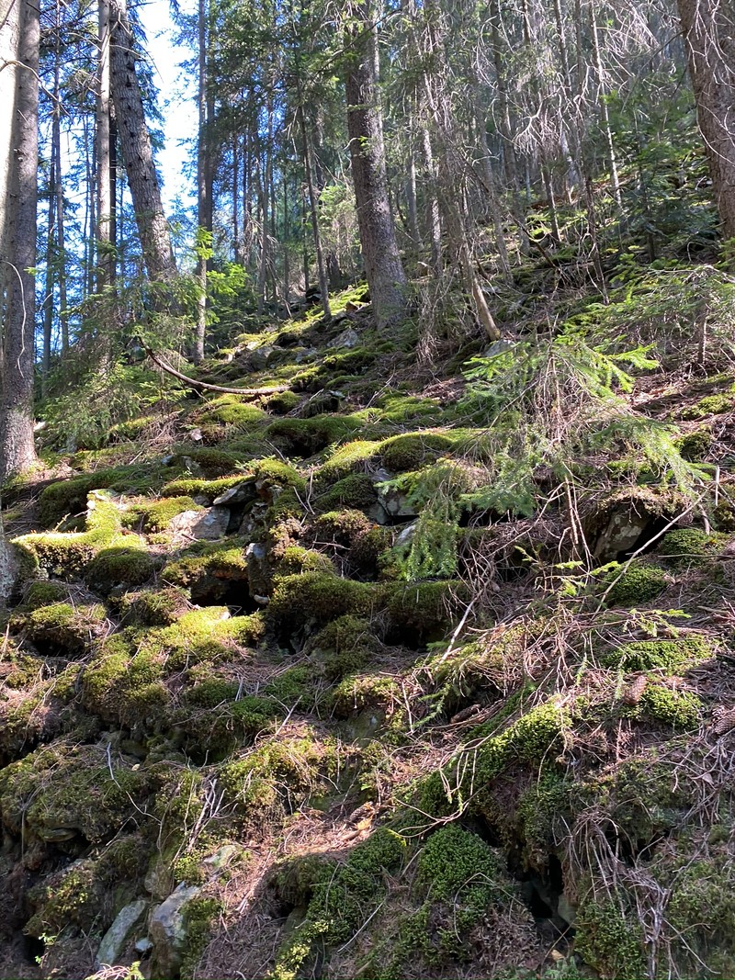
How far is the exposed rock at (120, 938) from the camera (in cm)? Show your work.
Edges: (138, 899), (102, 967)
Actual size ~ 41.0 cm
Size in the image = sqrt((138 - 102)**2 + (967 - 899)**2) = 77 px
Focal length ~ 610 px
Depth = focal length * actual size / size in the image = 610 * 41.0 / 77 = 324.8 cm
